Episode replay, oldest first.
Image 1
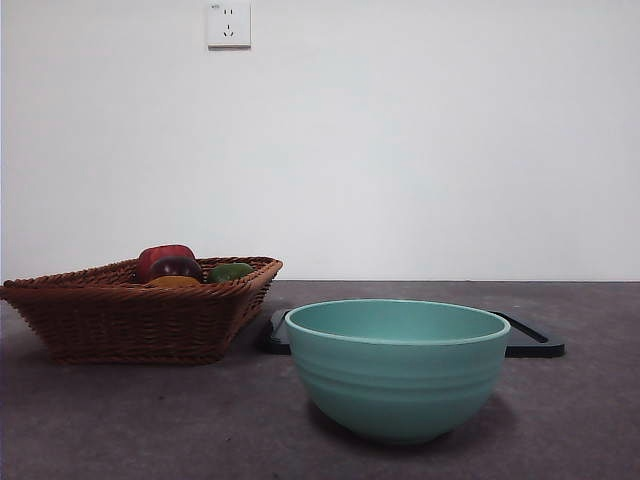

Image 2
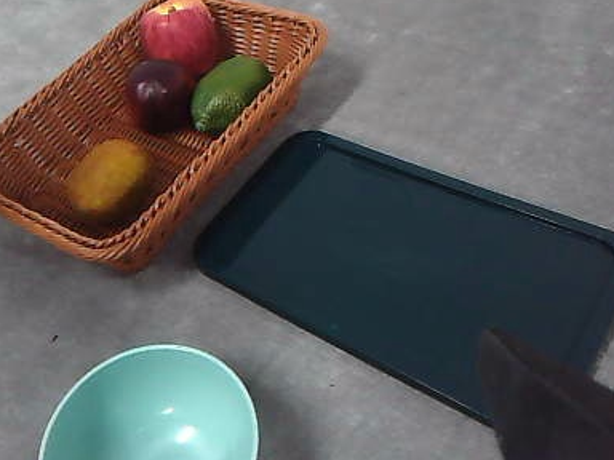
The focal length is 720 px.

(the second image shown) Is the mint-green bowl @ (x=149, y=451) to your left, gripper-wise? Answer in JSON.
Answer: {"answer": true}
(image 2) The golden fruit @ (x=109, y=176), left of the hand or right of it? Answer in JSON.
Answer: {"answer": "left"}
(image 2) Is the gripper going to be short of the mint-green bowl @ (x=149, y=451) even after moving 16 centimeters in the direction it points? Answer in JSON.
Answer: {"answer": true}
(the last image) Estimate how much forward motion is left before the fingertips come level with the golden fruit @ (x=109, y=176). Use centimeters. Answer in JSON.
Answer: {"answer_cm": 39.2}
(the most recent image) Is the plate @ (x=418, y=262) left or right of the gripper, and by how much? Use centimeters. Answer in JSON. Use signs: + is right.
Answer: {"right_cm": 14.0}
